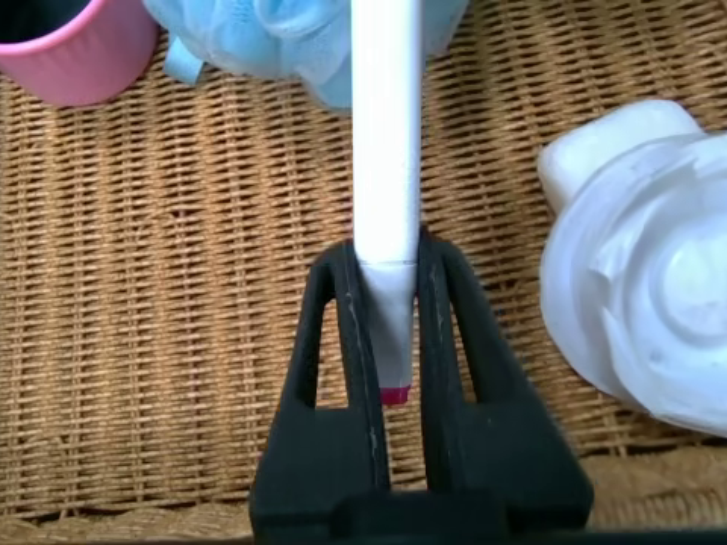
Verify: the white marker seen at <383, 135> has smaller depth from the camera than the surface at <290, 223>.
Yes

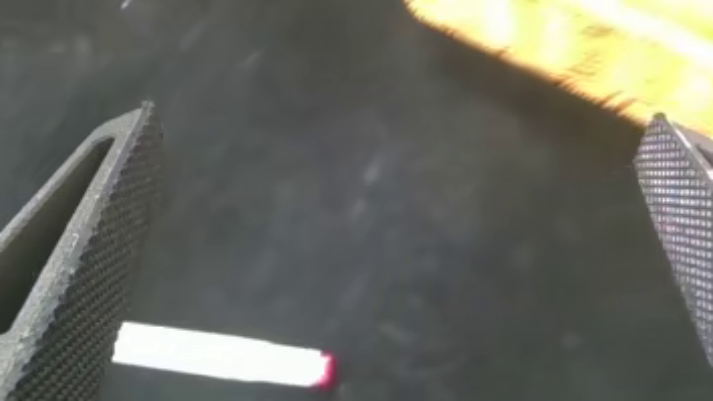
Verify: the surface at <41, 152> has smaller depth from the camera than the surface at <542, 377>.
No

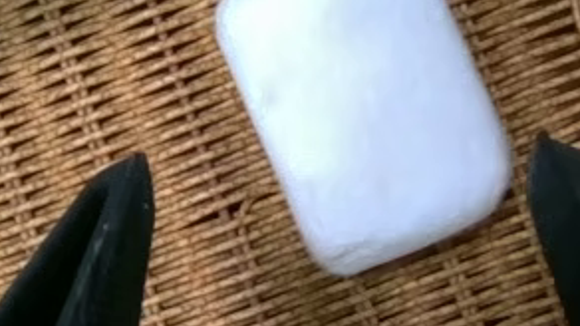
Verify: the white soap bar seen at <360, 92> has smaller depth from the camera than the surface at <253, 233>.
Yes

